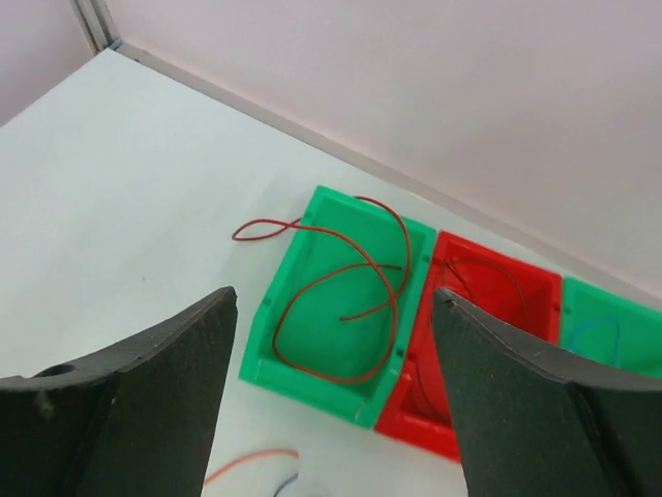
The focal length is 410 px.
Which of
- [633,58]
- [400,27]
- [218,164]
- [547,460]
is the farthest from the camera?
[218,164]

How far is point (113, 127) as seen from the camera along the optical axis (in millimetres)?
480

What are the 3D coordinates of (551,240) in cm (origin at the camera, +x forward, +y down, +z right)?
(48.8, -1.3, 26.3)

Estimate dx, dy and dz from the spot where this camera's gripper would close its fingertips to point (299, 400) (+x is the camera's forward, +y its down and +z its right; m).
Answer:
(0.193, 0.109, -0.030)

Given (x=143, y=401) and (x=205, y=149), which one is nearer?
(x=143, y=401)

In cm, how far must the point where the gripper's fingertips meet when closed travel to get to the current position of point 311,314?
25.7

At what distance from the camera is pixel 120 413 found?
0.071 metres

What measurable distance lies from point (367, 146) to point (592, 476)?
0.477m

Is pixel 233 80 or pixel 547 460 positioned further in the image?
pixel 233 80

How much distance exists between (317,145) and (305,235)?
0.665ft

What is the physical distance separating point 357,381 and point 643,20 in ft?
1.092

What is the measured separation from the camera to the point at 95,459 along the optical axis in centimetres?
6.5

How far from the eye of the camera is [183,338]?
99mm

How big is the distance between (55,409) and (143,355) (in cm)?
3.1

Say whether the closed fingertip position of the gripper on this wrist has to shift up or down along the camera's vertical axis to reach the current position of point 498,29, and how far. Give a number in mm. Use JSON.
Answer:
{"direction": "up", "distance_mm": 199}

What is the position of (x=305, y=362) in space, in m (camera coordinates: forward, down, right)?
(0.378, 0.104, -0.028)

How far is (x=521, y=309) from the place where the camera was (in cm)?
38.8

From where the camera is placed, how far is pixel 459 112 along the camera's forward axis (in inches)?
16.11

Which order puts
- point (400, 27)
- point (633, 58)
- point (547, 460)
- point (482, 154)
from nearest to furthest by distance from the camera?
point (547, 460) → point (633, 58) → point (400, 27) → point (482, 154)

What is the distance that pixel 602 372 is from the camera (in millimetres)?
73

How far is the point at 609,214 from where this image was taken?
420 millimetres

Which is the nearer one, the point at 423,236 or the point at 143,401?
the point at 143,401

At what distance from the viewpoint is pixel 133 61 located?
536 millimetres

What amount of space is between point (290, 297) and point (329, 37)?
10.50 inches

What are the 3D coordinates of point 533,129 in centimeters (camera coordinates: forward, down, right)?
(38.6, -11.6, 19.0)

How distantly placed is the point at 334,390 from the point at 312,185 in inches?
9.53

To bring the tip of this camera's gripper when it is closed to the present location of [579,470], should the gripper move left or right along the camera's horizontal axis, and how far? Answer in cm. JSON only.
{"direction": "right", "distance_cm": 4.0}
